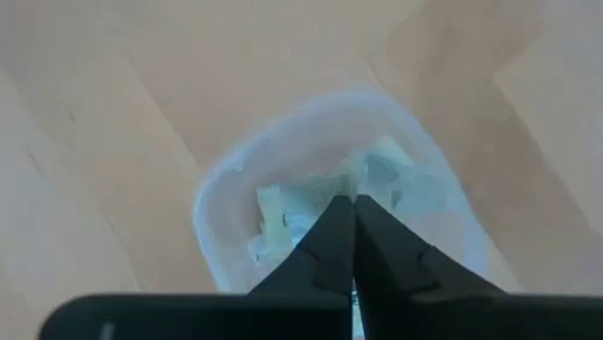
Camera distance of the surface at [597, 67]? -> ~19.3 cm
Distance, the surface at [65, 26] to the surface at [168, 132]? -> ~6.8 cm
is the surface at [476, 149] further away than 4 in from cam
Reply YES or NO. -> YES
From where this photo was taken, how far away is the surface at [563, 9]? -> ~19.3 cm
